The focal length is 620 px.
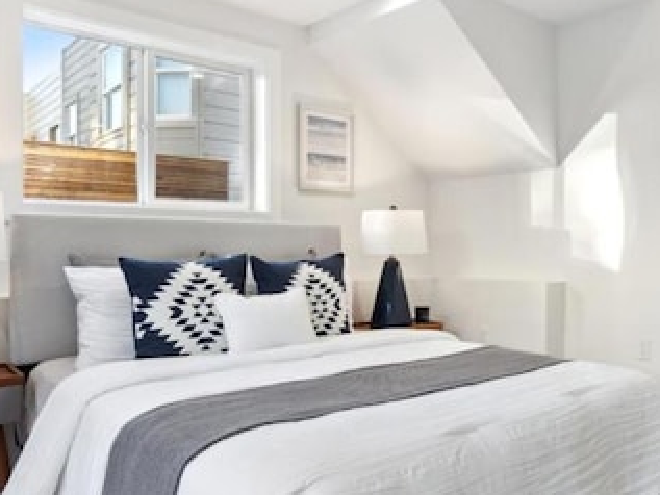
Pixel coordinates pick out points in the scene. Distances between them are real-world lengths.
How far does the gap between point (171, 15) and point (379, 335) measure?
6.74 ft

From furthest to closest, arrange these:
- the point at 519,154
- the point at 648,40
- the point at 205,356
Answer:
the point at 519,154 → the point at 648,40 → the point at 205,356

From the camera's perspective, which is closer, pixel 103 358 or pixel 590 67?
pixel 103 358

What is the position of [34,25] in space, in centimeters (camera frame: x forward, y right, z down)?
(334, -139, -107)

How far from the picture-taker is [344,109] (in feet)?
13.7

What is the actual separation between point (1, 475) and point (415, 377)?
1641mm

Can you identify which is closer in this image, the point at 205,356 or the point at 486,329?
the point at 205,356

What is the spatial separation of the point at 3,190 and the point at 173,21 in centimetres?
122

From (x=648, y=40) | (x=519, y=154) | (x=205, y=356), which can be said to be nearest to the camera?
(x=205, y=356)

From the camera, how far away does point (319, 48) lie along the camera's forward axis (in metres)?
4.00

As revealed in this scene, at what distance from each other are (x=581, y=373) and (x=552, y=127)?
2.15 meters

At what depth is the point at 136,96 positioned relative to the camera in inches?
143

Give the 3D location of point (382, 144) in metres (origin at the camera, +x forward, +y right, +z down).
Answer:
(4.38, 0.39, -0.72)

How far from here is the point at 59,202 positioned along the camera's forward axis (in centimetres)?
336

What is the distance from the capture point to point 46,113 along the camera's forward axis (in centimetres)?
345

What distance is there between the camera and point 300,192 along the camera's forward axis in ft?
13.1

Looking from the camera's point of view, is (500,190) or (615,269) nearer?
(615,269)

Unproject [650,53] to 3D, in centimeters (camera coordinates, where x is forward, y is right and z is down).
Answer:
(327, 181, -110)

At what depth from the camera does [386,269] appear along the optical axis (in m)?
3.82

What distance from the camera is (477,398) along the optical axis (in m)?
1.84

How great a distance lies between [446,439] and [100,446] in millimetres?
1020

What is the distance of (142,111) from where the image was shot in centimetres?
365

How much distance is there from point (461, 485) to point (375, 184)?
310 cm
